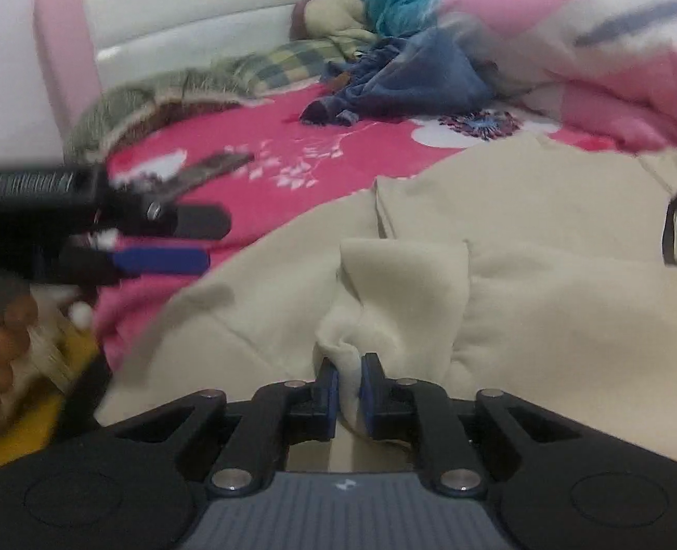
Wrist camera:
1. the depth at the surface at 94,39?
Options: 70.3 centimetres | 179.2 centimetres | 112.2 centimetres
70.3 centimetres
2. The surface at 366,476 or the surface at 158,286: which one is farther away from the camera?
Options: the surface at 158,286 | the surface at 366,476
the surface at 158,286
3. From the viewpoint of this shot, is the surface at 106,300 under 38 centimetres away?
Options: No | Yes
Yes
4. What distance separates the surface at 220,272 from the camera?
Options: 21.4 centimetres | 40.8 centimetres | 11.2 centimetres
21.4 centimetres
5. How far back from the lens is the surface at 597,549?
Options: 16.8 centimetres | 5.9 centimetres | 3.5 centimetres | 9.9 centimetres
3.5 centimetres
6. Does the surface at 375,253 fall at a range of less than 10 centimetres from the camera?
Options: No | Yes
No
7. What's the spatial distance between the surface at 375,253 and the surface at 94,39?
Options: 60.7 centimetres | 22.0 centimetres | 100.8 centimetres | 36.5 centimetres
100.8 centimetres
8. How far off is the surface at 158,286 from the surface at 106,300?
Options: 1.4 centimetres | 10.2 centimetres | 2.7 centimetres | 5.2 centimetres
5.2 centimetres
